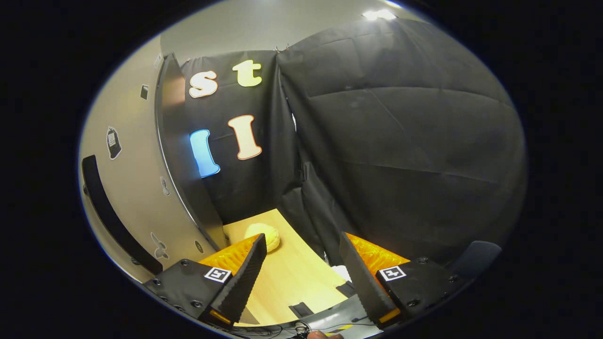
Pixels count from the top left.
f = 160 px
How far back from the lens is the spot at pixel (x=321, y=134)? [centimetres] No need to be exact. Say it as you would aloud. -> Seventy-nine centimetres.
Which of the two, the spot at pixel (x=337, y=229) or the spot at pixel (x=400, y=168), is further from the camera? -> The spot at pixel (x=337, y=229).
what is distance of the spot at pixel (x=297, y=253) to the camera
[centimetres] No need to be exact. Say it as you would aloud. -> Sixty-one centimetres.
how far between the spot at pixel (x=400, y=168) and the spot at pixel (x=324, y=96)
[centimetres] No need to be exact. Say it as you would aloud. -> Fifty-three centimetres.
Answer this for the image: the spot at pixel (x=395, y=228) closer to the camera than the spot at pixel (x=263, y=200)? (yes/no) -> Yes.
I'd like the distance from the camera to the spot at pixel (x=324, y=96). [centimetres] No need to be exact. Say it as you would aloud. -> Sixty-seven centimetres.
